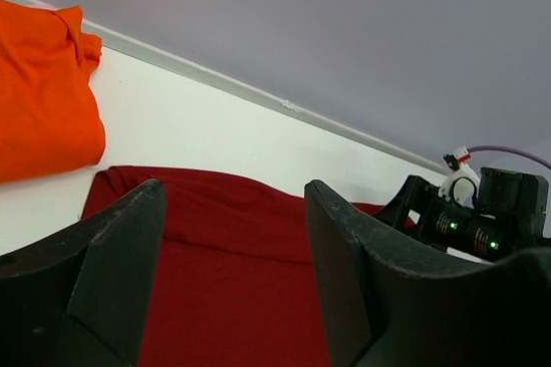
**As a diptych made by cutting this image in two, which panel omits the orange t-shirt @ (12,110), left or right?**
Right

**Would panning the wrist camera slightly right bring the orange t-shirt @ (12,110) nearer the image centre?**
No

